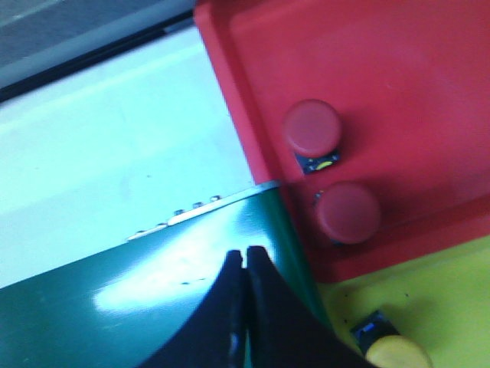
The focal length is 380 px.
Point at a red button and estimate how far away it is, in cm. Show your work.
Pixel: (311, 122)
Opposite edges: (284, 128), (341, 128)
Size in the image = 341 - 284 = 57 px
Actual size ~ 3.6 cm
Depth = focal length * actual size / size in the image = 380 * 3.6 / 57 = 24.0 cm
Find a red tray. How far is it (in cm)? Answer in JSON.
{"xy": [400, 67], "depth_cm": 31.3}
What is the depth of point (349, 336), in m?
0.292
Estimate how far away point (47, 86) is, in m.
0.364
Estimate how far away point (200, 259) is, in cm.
24.6
